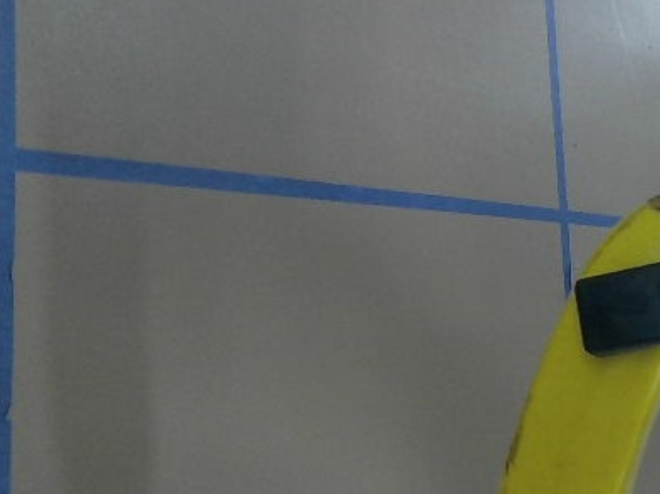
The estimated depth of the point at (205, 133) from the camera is 38.8 centimeters.
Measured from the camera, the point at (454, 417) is 47.9 centimeters away.
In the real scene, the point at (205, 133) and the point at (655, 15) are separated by 50.8 centimeters, point to point.
